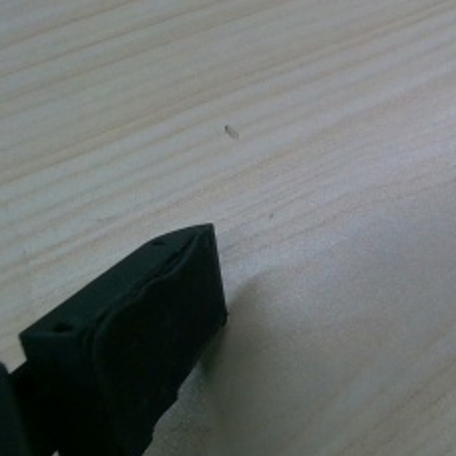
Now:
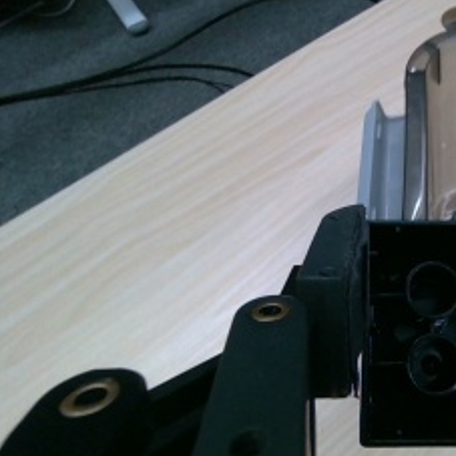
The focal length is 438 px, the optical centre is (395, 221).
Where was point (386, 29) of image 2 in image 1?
out of view
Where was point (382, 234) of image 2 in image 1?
moved
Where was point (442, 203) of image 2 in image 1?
out of view
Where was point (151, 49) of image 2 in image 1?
out of view
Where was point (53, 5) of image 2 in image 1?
out of view
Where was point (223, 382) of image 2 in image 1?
on the gripper
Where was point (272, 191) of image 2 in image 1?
out of view
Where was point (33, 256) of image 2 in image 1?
out of view
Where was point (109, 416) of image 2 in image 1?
on the gripper
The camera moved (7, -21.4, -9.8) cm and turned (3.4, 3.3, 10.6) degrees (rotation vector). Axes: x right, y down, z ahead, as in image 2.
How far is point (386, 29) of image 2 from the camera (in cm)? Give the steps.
In image 1: out of view, so can't triangulate
Depth by eye ≈ 43.8 cm
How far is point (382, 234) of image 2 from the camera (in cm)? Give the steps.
In image 1: it moved, so can't triangulate
Depth by eye ≈ 10.4 cm
